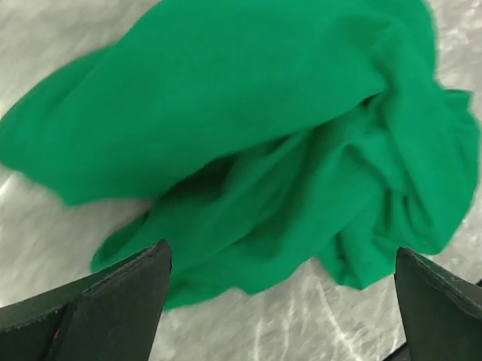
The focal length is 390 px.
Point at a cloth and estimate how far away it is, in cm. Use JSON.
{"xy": [291, 132], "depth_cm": 21.7}
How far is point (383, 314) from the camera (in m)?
0.393
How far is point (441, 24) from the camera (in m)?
0.389
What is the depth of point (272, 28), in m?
0.203
